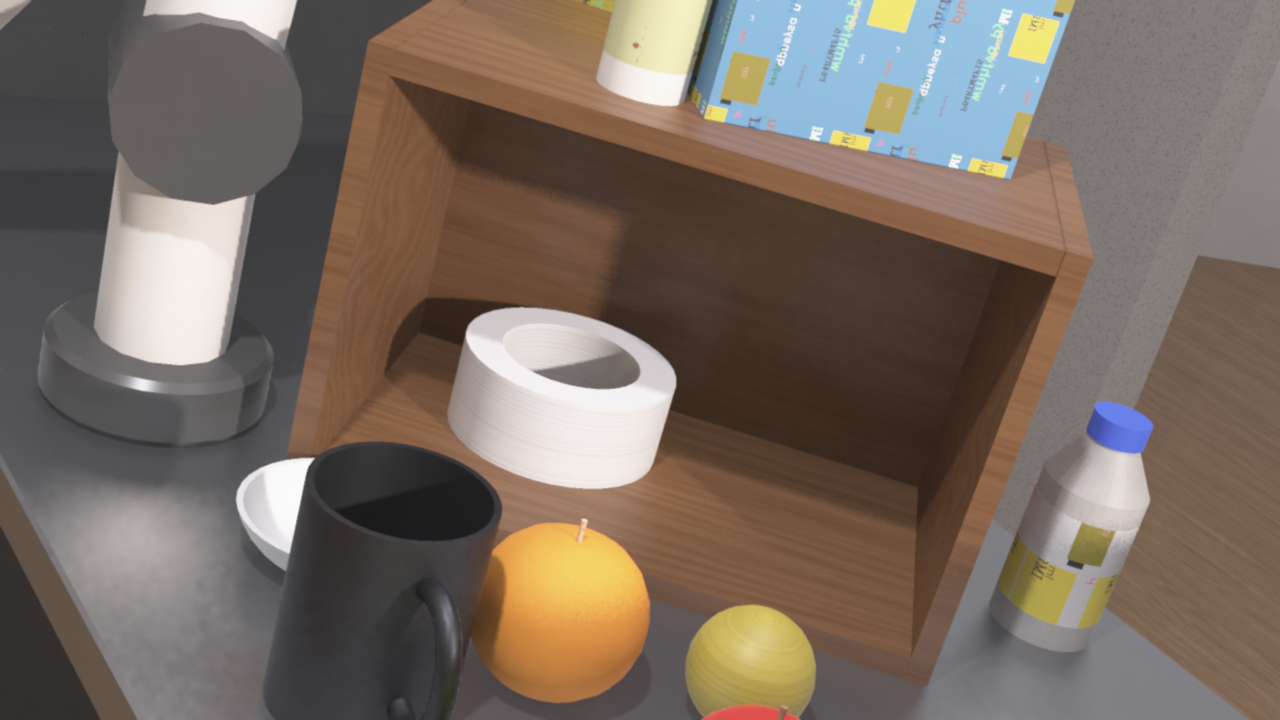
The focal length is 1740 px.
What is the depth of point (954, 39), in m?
0.79
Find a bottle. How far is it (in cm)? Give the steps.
Position in the image: (1076, 533)
Edges: (1031, 643), (1127, 407)
Size in the image = sqrt((1127 - 1031)^2 + (643 - 407)^2) = 255 px
True size ≈ 13.2 cm
Distance from the camera = focal length * true size / size in the image = 1740 * 13.2 / 255 = 90.1 cm
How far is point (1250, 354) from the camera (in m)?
4.54
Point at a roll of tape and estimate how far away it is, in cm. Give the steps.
Position in the image: (554, 414)
Edges: (457, 372), (663, 424)
Size in the image = sqrt((663 - 457)^2 + (424 - 372)^2) = 212 px
True size ≈ 11.2 cm
Distance from the camera = focal length * true size / size in the image = 1740 * 11.2 / 212 = 91.9 cm
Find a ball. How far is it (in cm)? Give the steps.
Position in the image: (750, 662)
Edges: (686, 660), (814, 661)
Size in the image = sqrt((814 - 686)^2 + (661 - 660)^2) = 128 px
True size ≈ 5.5 cm
Distance from the camera = focal length * true size / size in the image = 1740 * 5.5 / 128 = 74.8 cm
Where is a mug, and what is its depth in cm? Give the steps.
Position in the image: (380, 585)
Edges: (286, 570), (477, 609)
Size in the image = sqrt((477 - 286)^2 + (609 - 570)^2) = 195 px
True size ≈ 7.5 cm
Distance from the camera = focal length * true size / size in the image = 1740 * 7.5 / 195 = 66.9 cm
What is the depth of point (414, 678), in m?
0.67
